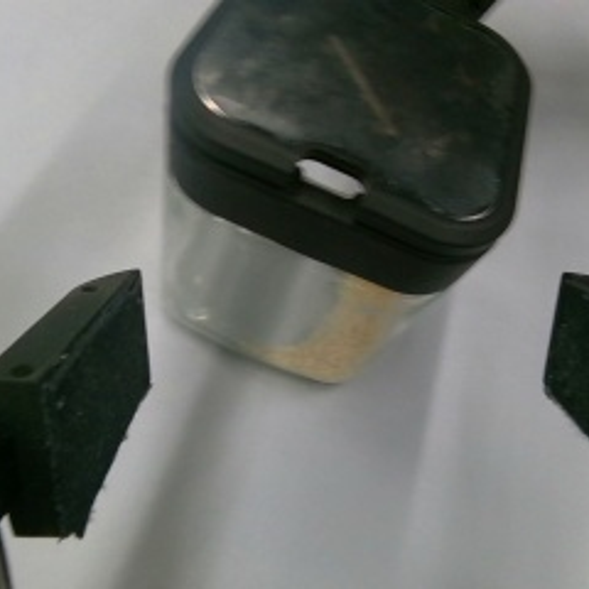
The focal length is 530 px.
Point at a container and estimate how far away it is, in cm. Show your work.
Pixel: (347, 111)
Edges: (166, 183), (515, 196)
Size in pixels = √((515 − 166)² + (196 − 183)²) = 349 px
Real size ≈ 7.4 cm
Distance = focal length × real size ÷ size in pixels = 530 × 7.4 ÷ 349 = 11.2 cm
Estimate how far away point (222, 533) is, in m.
0.146
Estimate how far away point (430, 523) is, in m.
0.162
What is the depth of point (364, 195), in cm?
10.2
